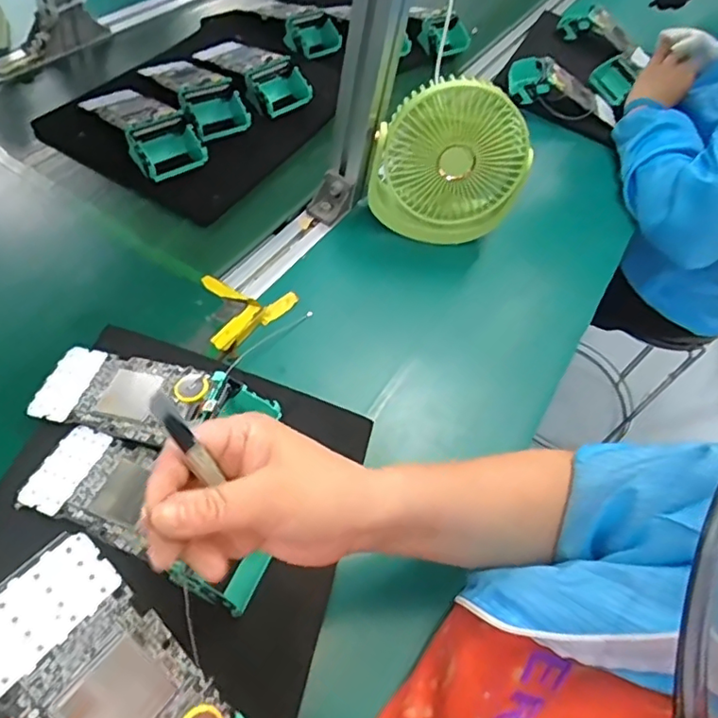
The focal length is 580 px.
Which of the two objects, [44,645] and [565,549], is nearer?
[44,645]

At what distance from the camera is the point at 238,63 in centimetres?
74.0

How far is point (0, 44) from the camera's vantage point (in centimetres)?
73.6

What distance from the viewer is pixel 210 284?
55.8 centimetres

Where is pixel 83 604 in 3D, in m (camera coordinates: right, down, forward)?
(-0.126, 0.112, 0.266)

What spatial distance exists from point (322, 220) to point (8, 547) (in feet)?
1.444

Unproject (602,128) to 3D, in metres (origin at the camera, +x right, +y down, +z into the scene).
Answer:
(0.367, -0.349, 0.861)

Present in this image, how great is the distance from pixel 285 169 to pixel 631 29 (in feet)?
2.280

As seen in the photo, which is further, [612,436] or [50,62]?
[612,436]

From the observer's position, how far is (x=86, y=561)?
0.271 m

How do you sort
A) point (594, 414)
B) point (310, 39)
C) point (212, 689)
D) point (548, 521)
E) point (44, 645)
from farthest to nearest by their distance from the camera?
point (594, 414)
point (310, 39)
point (548, 521)
point (212, 689)
point (44, 645)

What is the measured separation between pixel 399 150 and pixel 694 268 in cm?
49.3

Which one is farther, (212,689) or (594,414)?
(594,414)

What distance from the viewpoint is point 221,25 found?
844 mm

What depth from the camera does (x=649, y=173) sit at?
2.420ft

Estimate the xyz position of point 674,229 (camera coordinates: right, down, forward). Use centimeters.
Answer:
(40.3, -16.6, 73.1)

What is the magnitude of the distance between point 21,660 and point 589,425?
158.8cm

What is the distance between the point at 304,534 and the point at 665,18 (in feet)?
3.180

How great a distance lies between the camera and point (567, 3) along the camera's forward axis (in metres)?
1.164

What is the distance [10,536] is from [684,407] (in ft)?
4.150

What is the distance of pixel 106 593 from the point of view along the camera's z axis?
273 mm

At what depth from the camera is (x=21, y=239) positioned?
0.623 m

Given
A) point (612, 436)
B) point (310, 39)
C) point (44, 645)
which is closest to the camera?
point (44, 645)
